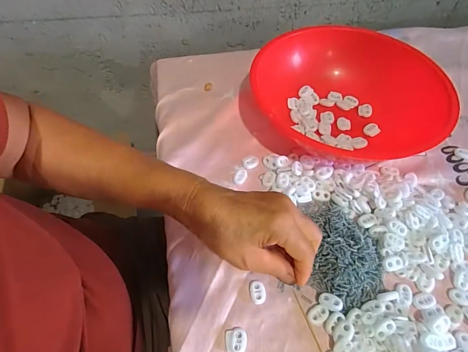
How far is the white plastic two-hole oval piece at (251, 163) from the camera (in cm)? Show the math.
Opposite edges: (241, 162), (259, 162)
Physical size ≈ 2.3 cm
Size in pixels = 259 − 241 = 18 px
Focal length ≈ 320 px
Distance from the camera = focal length × physical size / size in pixels = 320 × 2.3 / 18 = 40.9 cm
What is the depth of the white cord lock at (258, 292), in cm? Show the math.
Opposite edges: (255, 280), (259, 304)
Physical size ≈ 2.5 cm
Size in pixels = √((259 − 255)² + (304 − 280)²) = 24 px
Distance from the camera = focal length × physical size / size in pixels = 320 × 2.5 / 24 = 33.3 cm
